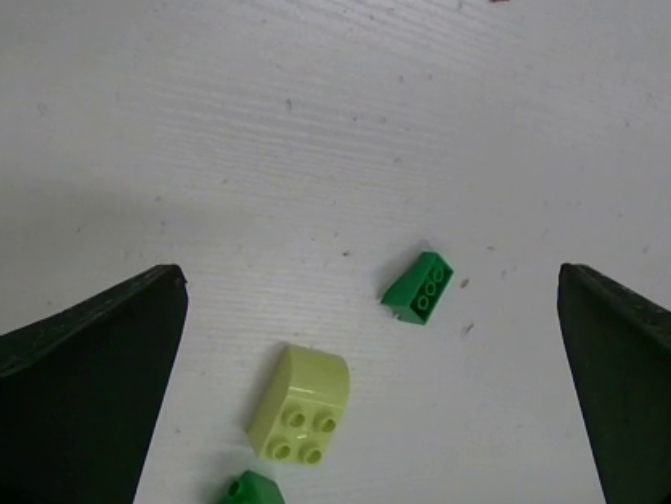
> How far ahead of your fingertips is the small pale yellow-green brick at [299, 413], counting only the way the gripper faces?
2.3 cm.
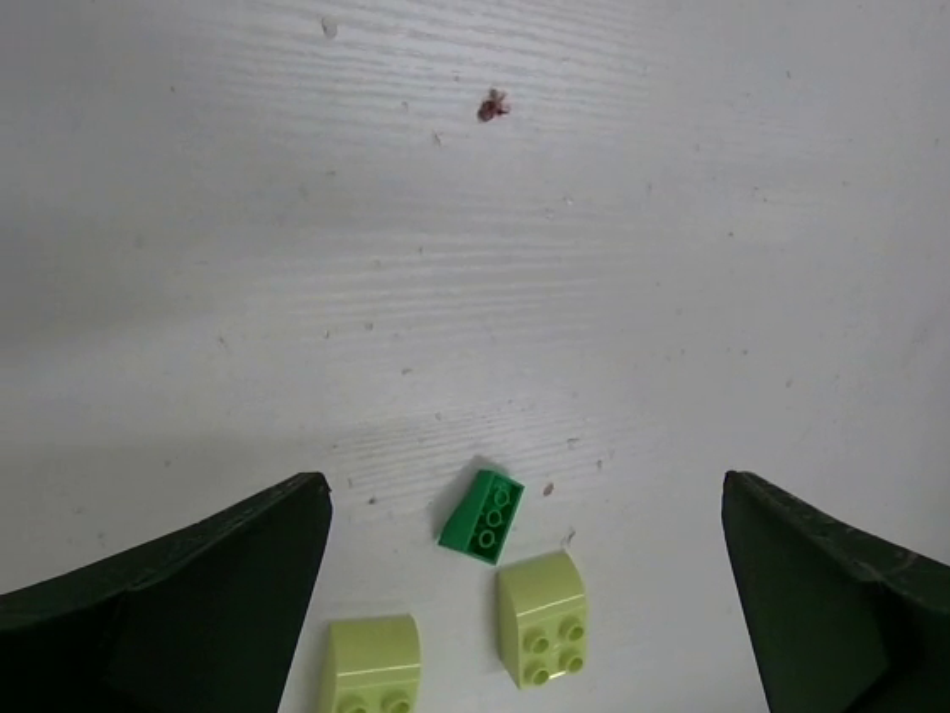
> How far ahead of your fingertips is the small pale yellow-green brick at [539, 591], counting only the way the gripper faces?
3.0 cm.
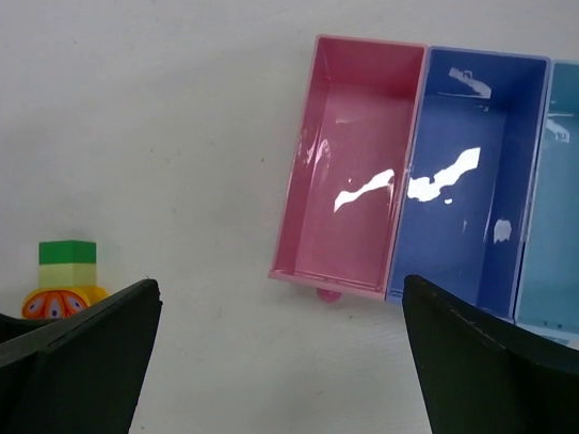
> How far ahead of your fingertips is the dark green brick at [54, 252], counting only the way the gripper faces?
12.7 cm.
